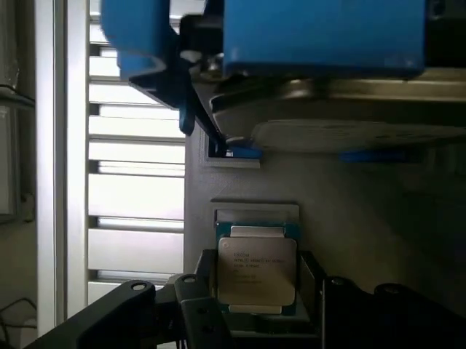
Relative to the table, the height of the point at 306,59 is 15.7 cm.
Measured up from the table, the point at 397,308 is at 10.7 cm.
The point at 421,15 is 15.6 cm above the table.
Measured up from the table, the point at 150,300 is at 10.4 cm.
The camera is 19.5 cm above the table.
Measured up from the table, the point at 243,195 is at 0.0 cm.
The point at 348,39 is 15.7 cm above the table.
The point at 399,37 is 15.7 cm above the table.
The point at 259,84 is 14.2 cm above the table.
